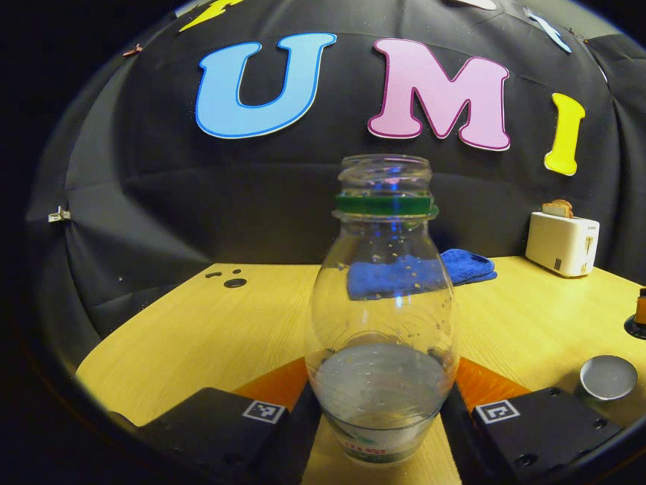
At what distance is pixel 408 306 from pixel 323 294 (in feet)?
0.10

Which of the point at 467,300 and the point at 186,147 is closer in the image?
the point at 467,300

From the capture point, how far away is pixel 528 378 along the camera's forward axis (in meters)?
0.14

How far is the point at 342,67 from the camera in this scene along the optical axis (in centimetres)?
36.2

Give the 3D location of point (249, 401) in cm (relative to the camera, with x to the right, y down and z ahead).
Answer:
(-3.7, 7.5, 7.7)

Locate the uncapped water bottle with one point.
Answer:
(383, 320)

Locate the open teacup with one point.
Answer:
(607, 378)

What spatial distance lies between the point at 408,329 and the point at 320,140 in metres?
0.44

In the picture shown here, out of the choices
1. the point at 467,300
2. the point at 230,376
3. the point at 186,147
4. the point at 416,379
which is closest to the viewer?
the point at 416,379

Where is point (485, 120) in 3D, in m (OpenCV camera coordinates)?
(0.343, -0.320, 0.371)

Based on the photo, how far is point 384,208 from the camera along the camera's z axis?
71mm

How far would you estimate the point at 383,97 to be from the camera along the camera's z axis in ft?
1.25

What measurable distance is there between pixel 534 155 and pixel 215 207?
2.599 ft

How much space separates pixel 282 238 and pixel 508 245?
57.5cm

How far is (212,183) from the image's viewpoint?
1.543 ft

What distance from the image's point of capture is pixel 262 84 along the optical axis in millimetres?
379

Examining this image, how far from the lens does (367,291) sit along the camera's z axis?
0.241 ft

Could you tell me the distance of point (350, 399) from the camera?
0.07m

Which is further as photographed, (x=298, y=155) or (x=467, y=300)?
(x=298, y=155)
